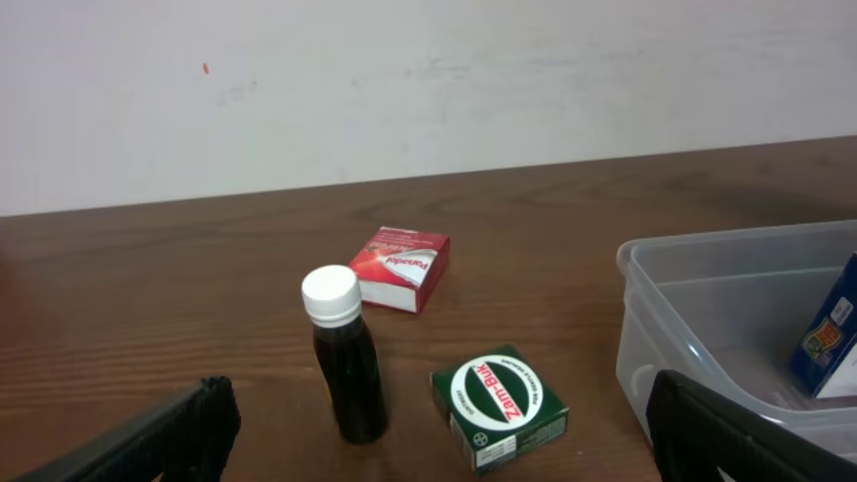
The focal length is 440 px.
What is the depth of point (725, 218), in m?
0.47
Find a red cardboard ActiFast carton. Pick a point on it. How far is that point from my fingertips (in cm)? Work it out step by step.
Where the fingertips would meet: pixel (428, 395), depth ≈ 9.5 cm
Red cardboard ActiFast carton: pixel (399, 261), depth ≈ 37.7 cm
Ahead = object depth − fingertip depth = 37.7 − 9.5 = 28.2 cm
Right of the fingertips ≈ -2.8 cm
Down from the fingertips ≈ -1.6 cm
Total distance = √(ahead² + right² + down²) = √(28.2² + (-2.8)² + (-1.6)²) = 28.4 cm
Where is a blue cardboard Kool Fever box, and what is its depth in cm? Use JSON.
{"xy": [825, 354], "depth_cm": 25.8}
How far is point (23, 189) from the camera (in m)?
0.58
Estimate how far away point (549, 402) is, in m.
0.26
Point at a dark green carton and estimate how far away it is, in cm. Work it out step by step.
Location: (504, 413)
Opposite edges: (476, 356), (525, 453)
Apparent size = √((525 − 476)² + (453 − 356)²) = 109 px
True size ≈ 6.4 cm
Depth = focal length × true size ÷ apparent size = 440 × 6.4 ÷ 109 = 25.8 cm
